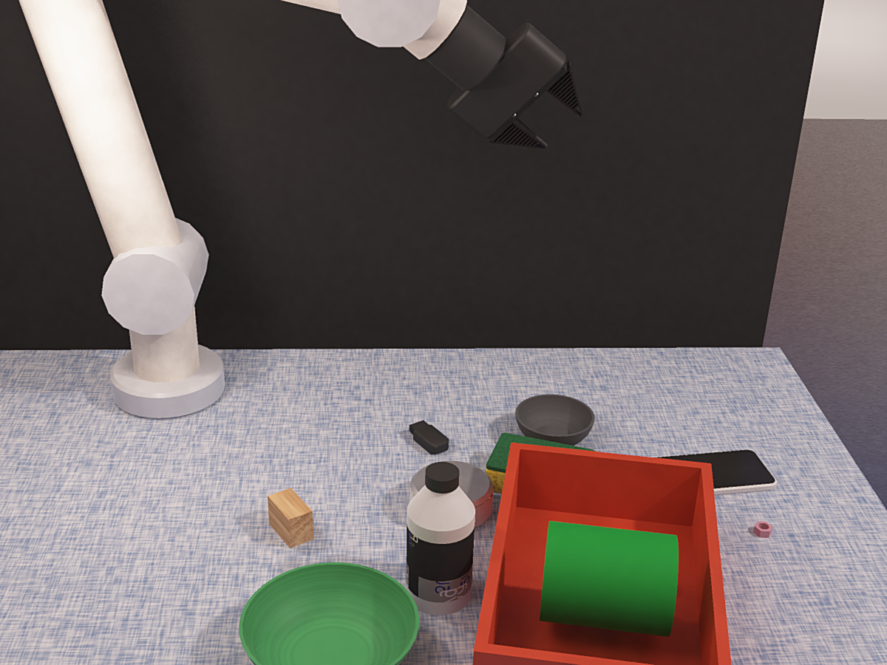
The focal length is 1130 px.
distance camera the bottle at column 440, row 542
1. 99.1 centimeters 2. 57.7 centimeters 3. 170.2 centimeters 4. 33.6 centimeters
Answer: 1. 99.1 centimeters
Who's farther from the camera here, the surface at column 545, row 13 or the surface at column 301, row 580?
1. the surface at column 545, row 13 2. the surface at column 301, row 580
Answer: 1. the surface at column 545, row 13
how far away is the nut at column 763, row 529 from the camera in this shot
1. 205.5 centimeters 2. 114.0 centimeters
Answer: 2. 114.0 centimeters
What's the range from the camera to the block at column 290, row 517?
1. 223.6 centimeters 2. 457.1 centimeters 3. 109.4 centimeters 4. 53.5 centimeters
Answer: 3. 109.4 centimeters
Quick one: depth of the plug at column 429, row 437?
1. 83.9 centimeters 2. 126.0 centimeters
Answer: 2. 126.0 centimeters
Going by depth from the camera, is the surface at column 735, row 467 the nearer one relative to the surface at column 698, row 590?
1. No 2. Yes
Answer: 1. No
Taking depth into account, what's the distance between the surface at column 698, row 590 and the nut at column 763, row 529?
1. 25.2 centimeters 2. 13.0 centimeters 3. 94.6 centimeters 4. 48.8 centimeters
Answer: 2. 13.0 centimeters
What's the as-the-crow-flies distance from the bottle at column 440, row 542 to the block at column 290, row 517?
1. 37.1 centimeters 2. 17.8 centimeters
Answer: 2. 17.8 centimeters
